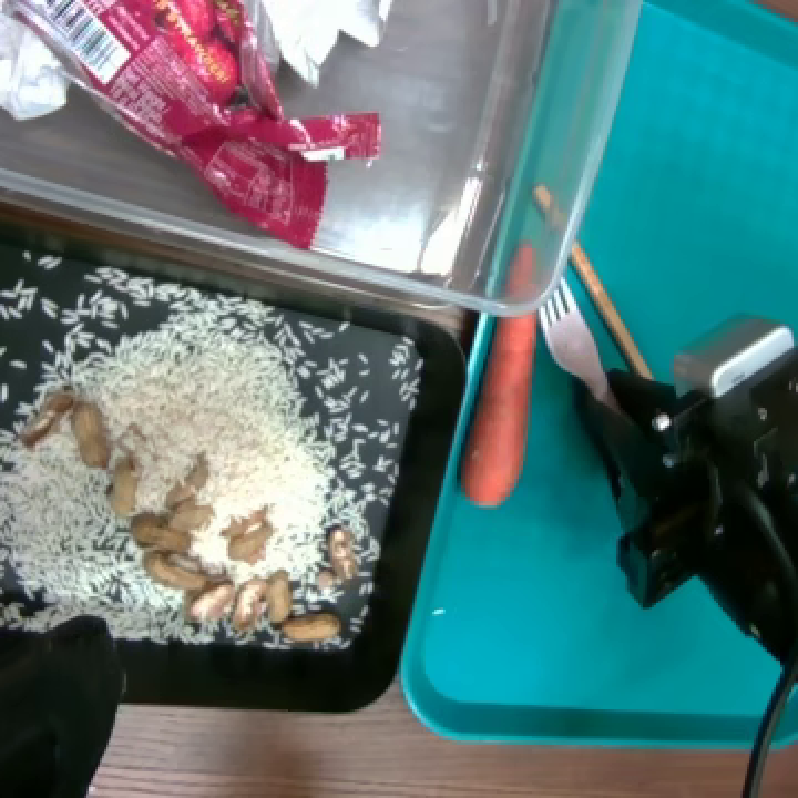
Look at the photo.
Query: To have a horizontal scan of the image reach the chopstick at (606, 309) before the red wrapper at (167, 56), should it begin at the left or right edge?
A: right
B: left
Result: A: right
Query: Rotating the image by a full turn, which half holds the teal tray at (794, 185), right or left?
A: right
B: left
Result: A: right
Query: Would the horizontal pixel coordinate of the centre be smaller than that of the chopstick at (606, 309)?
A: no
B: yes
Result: B: yes
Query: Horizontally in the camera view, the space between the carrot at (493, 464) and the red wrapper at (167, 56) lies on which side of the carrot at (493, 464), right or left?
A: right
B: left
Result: B: left
